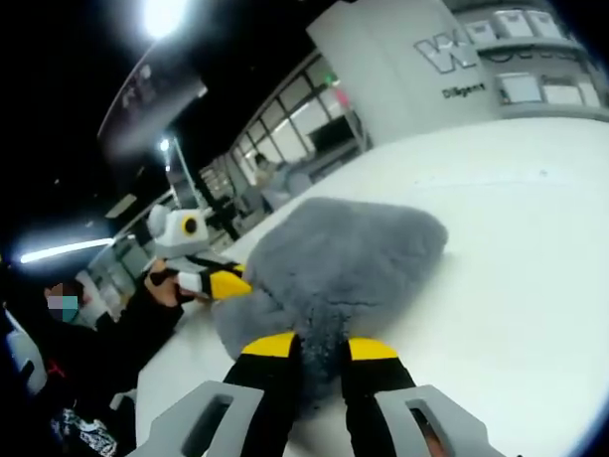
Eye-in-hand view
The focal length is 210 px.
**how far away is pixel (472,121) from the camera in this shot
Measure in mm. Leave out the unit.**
1531

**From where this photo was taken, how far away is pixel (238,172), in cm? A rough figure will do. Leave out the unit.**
579

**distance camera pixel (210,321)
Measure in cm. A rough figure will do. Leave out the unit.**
27

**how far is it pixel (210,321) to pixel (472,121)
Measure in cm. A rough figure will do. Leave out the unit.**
268

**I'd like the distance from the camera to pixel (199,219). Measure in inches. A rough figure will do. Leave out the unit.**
11

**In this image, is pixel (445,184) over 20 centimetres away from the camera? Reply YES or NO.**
YES.

